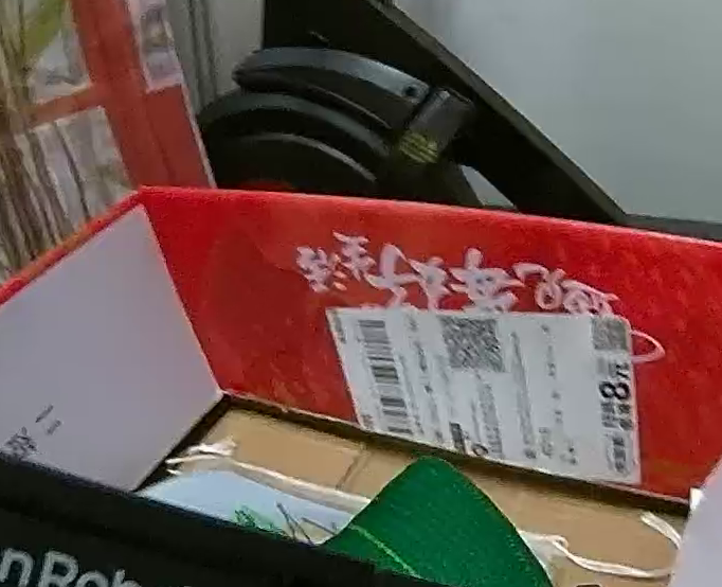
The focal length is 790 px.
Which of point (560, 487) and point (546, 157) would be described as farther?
point (546, 157)

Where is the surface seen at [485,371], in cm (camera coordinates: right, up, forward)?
(4.9, -3.0, 30.8)

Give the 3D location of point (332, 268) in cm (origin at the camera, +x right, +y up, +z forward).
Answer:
(-1.2, 1.0, 32.5)

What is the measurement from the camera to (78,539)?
7.2cm

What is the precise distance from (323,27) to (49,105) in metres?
0.301

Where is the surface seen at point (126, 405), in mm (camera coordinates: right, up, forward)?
(-109, -49, 352)

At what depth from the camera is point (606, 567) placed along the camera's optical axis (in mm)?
276

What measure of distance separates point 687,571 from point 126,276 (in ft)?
0.881

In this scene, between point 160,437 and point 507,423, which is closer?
point 507,423

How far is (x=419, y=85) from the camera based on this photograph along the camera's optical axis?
77.5 cm

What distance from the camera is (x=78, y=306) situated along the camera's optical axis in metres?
0.334

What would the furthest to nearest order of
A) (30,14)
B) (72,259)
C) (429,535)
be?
1. (30,14)
2. (72,259)
3. (429,535)

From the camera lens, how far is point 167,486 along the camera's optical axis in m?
0.331

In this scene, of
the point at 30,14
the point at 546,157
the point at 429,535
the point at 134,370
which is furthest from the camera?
the point at 546,157

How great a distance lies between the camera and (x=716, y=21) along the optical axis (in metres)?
0.836

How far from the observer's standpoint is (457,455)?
0.345 meters

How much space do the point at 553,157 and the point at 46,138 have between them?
46.8 cm

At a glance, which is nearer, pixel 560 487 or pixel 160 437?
pixel 560 487

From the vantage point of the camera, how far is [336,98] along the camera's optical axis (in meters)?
0.809

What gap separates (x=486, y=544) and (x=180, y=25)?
3.588ft

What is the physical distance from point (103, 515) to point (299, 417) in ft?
1.024

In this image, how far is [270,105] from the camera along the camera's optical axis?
0.851 m

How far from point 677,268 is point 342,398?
0.166 metres
